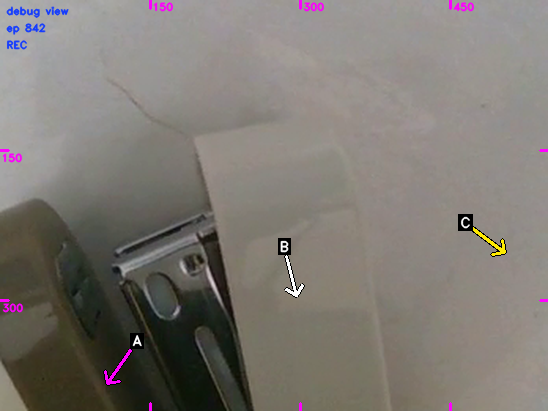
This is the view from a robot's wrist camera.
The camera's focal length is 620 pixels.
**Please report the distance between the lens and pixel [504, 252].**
9.8 centimetres

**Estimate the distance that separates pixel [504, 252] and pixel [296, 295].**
4.7 centimetres

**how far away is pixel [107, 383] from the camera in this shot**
6.3 centimetres

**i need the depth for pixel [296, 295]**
6.6 centimetres

